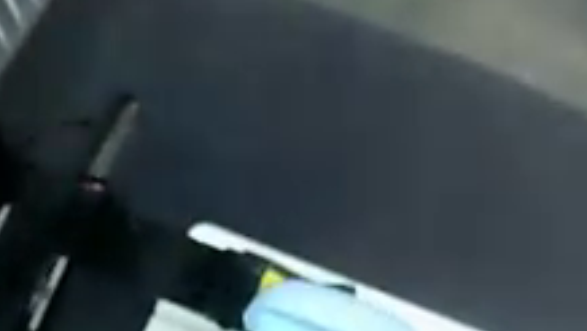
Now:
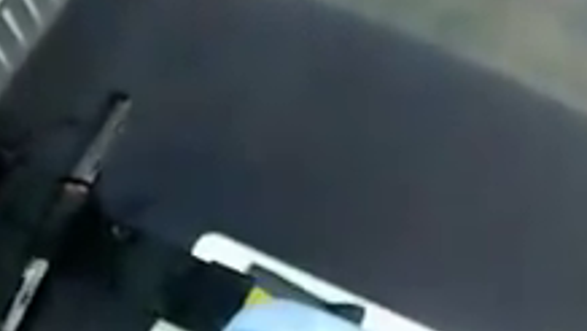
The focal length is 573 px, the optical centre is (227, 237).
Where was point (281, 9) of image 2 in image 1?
[258, 4]
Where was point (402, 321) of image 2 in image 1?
[390, 299]
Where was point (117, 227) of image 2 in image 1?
[134, 222]
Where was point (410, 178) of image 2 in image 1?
[390, 163]
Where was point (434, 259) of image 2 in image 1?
[417, 239]
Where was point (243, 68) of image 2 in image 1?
[224, 63]
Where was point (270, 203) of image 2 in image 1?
[257, 192]
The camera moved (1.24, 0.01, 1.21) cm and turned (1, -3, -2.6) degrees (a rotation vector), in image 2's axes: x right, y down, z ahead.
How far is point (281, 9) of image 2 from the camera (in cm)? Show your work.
Same point in image 1: (258, 4)
Lens distortion: too large to triangulate
Estimated depth: about 36.8 cm
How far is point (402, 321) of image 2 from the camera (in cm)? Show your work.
Same point in image 1: (390, 299)
Lens distortion: too large to triangulate
Estimated depth: about 30.0 cm
